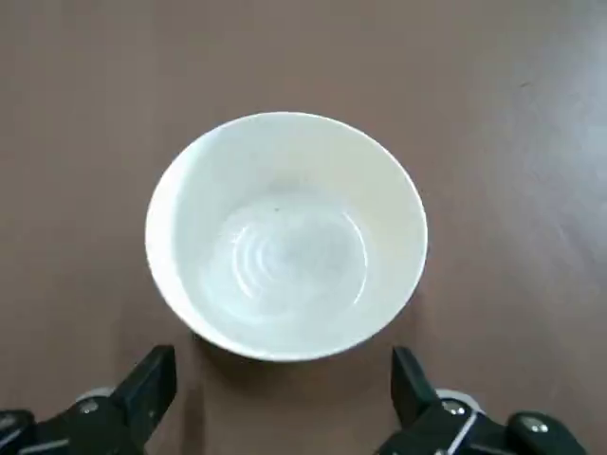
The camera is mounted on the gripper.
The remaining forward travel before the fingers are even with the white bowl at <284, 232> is 5.0 cm.
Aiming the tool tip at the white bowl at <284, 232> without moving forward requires 0.4 cm left and 4.5 cm up.
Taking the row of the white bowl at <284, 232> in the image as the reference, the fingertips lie below it.
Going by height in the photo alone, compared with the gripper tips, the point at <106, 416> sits lower.
